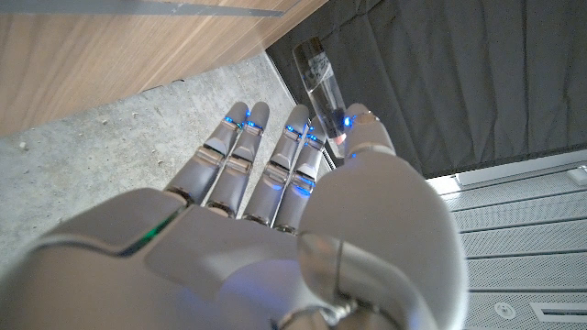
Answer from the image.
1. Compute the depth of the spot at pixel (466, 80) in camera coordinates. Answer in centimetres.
The spot at pixel (466, 80) sits about 73.5 centimetres away.
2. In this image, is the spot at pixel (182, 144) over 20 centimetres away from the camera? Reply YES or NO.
YES.
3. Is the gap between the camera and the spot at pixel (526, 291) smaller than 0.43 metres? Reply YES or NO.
NO.
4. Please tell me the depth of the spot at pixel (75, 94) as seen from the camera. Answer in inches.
About 9.7 inches from the camera.
